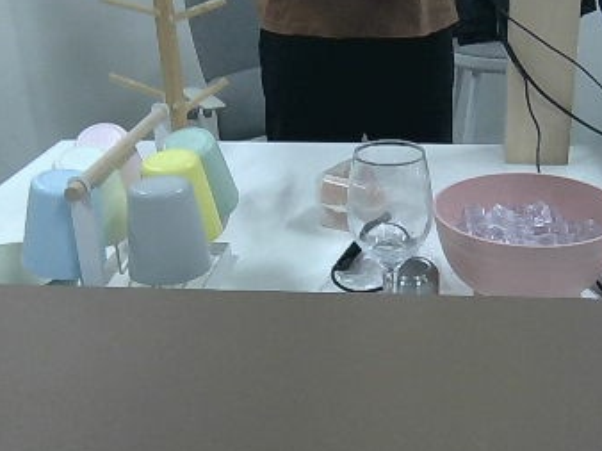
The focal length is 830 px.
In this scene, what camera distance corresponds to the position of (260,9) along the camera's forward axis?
159.1cm

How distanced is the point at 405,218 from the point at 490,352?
162mm

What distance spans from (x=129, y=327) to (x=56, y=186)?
17.6cm

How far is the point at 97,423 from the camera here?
538 millimetres

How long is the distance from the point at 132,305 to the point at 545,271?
0.370 meters

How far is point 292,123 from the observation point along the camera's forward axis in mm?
1630

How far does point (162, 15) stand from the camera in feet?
3.522

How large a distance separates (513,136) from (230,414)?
79.4 cm

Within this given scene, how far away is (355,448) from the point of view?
0.496 m

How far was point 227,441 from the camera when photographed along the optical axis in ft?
1.677

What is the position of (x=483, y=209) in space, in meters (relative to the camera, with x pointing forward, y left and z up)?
(0.889, -0.199, 0.018)

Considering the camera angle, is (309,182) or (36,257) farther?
(309,182)

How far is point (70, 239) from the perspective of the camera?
2.498ft

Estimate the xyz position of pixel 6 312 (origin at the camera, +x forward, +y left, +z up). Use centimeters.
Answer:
(67.8, 22.9, -6.9)

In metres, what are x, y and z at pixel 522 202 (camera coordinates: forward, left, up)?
(0.901, -0.246, 0.026)

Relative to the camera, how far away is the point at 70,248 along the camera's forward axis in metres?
0.765

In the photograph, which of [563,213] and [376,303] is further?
[563,213]

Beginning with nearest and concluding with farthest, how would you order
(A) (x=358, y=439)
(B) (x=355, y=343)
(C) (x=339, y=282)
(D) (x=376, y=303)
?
(A) (x=358, y=439) < (B) (x=355, y=343) < (D) (x=376, y=303) < (C) (x=339, y=282)

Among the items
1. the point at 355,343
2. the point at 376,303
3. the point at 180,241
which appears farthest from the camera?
the point at 180,241

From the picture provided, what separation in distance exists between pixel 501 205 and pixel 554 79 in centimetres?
37.1

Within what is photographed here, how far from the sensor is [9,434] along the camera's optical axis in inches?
21.09

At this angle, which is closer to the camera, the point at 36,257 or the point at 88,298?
the point at 88,298

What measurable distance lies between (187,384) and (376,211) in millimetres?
225
